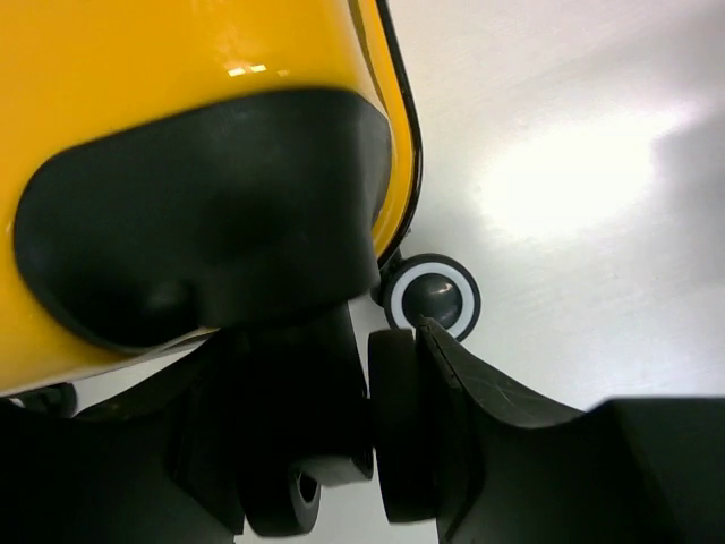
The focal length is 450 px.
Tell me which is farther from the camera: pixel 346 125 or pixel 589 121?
pixel 589 121

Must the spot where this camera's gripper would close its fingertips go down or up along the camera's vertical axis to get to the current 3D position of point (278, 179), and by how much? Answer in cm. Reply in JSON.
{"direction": "up", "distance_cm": 3.4}

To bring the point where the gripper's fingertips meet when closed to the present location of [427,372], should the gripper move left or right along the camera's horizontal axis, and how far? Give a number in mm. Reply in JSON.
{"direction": "right", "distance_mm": 22}

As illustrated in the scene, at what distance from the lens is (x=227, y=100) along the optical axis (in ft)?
0.223

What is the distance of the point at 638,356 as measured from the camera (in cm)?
27.2

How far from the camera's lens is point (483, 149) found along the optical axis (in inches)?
10.95

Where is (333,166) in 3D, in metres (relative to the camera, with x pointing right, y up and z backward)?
(-0.006, 0.018, -0.074)

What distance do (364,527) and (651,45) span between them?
364 mm

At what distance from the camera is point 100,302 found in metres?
0.077

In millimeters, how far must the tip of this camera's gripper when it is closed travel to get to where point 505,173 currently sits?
177

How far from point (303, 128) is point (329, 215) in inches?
0.59

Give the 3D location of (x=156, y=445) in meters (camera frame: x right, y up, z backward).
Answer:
(-0.031, -0.026, -0.065)

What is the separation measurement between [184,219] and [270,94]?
2.5 cm

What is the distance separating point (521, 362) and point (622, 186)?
12.4 cm

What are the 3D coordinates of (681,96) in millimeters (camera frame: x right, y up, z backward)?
(181, 101, -252)

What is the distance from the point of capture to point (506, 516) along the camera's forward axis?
6.9 centimetres

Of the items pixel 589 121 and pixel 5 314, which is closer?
pixel 5 314

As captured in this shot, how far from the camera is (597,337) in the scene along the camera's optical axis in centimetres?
27.6

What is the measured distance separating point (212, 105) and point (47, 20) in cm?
2.5

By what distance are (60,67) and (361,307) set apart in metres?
0.246

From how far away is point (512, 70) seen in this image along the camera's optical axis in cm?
26.9

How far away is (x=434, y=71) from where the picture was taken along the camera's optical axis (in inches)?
10.99

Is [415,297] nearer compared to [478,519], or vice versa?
[478,519]

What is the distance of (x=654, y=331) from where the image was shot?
269 millimetres

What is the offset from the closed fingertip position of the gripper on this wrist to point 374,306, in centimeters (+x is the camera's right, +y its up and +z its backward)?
(1.2, -0.4, -15.0)
